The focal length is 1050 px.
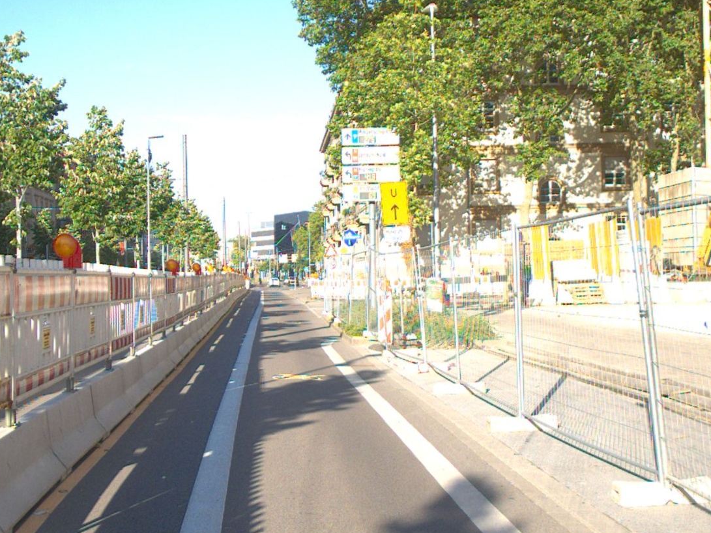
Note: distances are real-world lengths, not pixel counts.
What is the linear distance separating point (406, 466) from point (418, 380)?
773 cm

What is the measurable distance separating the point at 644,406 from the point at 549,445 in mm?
2904

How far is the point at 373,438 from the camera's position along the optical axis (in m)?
10.5

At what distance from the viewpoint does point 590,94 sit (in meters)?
55.7

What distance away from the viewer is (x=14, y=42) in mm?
20267

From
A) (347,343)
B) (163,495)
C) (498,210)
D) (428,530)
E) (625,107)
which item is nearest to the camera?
(428,530)

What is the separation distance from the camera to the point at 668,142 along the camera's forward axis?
198 feet

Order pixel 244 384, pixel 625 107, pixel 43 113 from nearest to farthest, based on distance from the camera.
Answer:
pixel 244 384 → pixel 43 113 → pixel 625 107

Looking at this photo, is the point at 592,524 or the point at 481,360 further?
the point at 481,360

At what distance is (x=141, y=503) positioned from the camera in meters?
7.22

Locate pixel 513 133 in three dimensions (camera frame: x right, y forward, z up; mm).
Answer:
(8787, 59648, 7071)

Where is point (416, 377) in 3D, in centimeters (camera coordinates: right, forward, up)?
(99, 1736, -174)

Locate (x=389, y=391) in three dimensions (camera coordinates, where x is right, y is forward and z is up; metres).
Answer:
(0.49, 15.29, -1.72)

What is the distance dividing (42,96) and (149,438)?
11.3m

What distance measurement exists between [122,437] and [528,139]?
1763 inches

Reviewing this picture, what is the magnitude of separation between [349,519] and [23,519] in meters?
2.09

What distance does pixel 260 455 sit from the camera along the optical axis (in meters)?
9.40

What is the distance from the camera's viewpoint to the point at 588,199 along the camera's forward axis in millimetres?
59951

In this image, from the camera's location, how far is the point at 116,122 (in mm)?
30001

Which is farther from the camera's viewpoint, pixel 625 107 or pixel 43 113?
pixel 625 107

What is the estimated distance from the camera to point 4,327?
6.71 meters

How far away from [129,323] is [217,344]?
12.5 metres

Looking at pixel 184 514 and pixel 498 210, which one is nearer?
pixel 184 514
